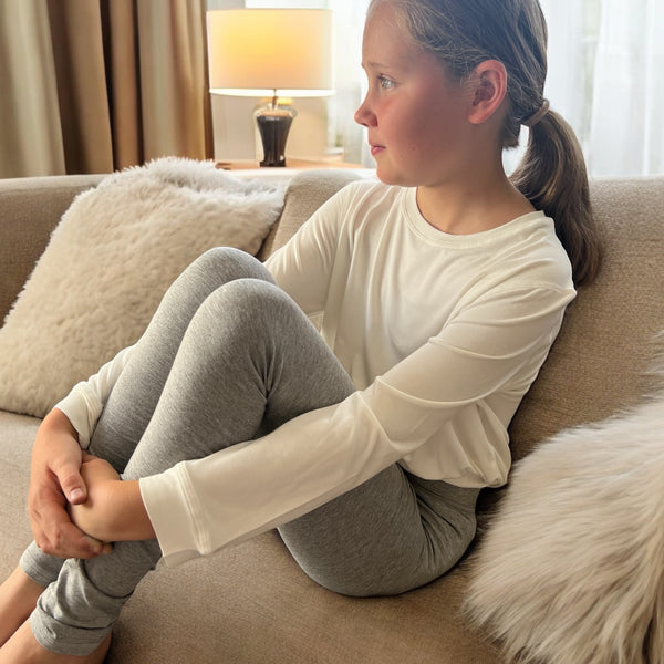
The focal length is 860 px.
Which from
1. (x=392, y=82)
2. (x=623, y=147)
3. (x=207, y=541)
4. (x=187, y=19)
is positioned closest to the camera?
(x=207, y=541)

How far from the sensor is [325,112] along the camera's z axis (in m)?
2.96

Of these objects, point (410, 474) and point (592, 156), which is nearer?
point (410, 474)

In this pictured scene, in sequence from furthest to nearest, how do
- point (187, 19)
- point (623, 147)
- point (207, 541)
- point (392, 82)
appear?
1. point (187, 19)
2. point (623, 147)
3. point (392, 82)
4. point (207, 541)

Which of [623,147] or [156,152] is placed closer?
[623,147]

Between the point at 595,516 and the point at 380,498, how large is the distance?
0.80 feet

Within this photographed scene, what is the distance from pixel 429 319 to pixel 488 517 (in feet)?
0.87

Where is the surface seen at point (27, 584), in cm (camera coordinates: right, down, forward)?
(-34, 28, 97)

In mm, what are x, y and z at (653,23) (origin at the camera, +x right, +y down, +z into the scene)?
(831, -797, 2232)

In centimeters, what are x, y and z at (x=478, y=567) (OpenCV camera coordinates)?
(16, 26, 94)

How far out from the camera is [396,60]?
40.9 inches

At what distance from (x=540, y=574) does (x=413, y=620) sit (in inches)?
7.2

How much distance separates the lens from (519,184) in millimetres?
1189

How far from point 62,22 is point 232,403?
223 cm

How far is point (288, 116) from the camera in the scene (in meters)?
2.55

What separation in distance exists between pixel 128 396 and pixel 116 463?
9 cm

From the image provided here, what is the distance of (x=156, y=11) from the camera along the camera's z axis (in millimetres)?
2746

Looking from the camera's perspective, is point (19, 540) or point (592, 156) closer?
point (19, 540)

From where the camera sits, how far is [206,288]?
1011 millimetres

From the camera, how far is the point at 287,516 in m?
0.91

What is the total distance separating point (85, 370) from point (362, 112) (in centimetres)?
67

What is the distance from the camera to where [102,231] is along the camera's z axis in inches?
60.8

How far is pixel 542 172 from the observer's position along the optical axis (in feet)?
3.80
